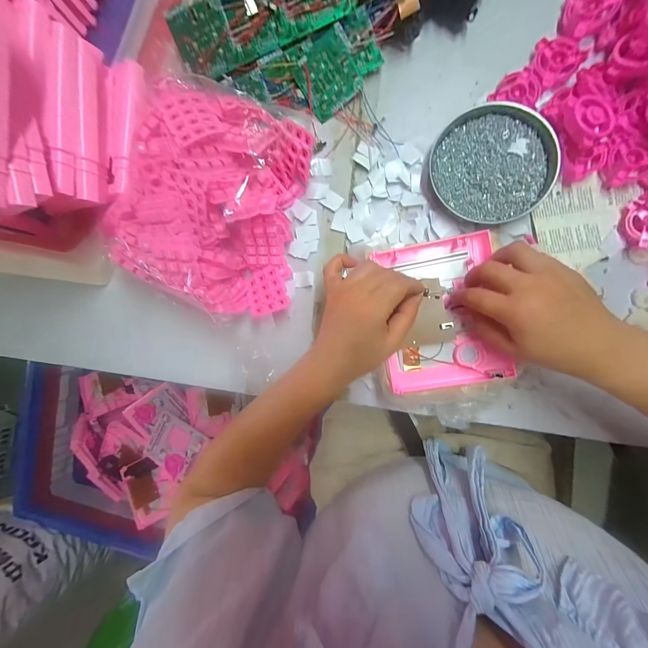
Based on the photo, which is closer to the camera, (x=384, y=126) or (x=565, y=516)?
(x=565, y=516)

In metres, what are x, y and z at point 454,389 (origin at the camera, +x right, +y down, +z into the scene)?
(0.147, 0.073, 0.309)

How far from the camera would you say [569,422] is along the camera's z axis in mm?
332

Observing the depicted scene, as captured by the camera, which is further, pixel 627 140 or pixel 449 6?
pixel 449 6

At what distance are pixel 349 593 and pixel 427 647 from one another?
0.169 ft

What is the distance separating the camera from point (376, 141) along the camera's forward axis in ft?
1.152

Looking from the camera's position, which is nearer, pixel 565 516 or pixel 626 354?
pixel 626 354

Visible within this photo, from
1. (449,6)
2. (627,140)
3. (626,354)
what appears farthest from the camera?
(449,6)

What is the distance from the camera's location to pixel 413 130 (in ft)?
1.140

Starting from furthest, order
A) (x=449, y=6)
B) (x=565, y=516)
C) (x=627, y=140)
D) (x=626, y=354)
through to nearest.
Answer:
(x=449, y=6), (x=627, y=140), (x=565, y=516), (x=626, y=354)

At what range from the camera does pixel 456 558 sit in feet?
0.655

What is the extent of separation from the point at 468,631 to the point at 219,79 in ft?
1.931

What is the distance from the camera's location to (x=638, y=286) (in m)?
0.315

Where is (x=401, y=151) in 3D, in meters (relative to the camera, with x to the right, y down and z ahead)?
(0.098, -0.218, 0.347)

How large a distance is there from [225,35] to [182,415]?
76.2 cm

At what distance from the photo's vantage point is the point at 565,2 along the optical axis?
316 mm

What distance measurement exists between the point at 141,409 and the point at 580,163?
97.6 centimetres

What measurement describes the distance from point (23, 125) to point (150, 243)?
0.470ft

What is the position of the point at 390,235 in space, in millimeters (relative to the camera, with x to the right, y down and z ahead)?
(84, -112, 348)

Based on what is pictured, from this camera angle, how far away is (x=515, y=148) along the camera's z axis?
321 mm

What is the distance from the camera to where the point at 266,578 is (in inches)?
8.01

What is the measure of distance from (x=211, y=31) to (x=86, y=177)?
23.8 cm

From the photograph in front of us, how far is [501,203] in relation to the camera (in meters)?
0.324
